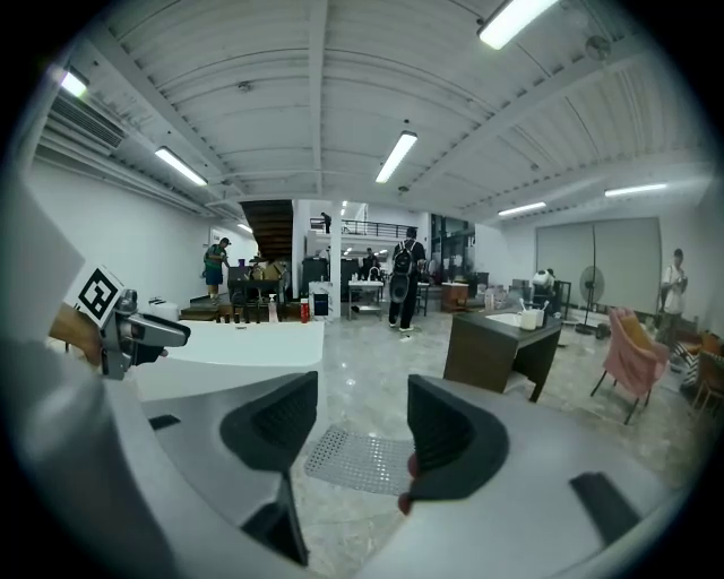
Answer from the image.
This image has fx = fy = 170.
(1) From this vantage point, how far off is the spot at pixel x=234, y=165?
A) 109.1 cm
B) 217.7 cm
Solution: B) 217.7 cm
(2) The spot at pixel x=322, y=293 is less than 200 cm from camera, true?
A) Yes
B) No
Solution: B) No
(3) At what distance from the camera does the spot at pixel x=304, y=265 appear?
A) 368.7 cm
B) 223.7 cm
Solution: A) 368.7 cm
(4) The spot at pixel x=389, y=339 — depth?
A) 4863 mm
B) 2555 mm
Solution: B) 2555 mm
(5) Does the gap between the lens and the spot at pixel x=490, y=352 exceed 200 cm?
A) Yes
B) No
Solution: B) No
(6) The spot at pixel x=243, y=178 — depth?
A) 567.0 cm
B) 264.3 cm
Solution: B) 264.3 cm
